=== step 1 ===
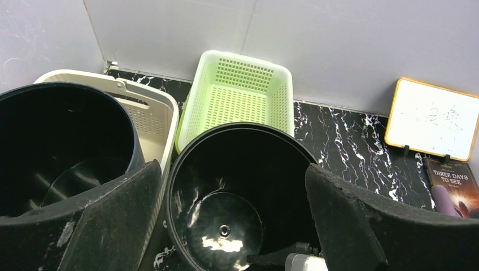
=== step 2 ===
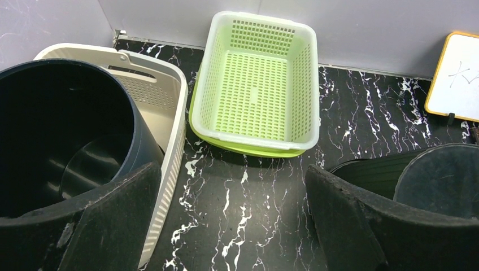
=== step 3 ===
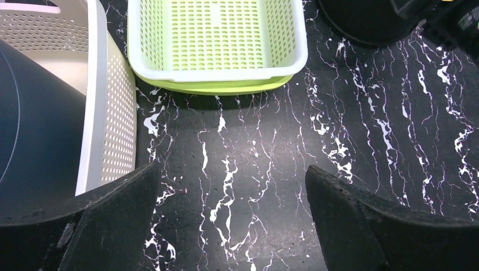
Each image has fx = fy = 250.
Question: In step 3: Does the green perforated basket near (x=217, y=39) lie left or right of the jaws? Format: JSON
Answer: {"estimate": "left"}

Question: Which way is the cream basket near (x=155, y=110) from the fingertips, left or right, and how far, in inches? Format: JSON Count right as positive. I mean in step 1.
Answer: {"right_in": -6.7}

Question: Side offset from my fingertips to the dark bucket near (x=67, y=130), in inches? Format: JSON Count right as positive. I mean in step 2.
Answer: {"right_in": -12.3}

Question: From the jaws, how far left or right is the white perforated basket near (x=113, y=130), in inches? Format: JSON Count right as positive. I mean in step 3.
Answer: {"right_in": -6.1}

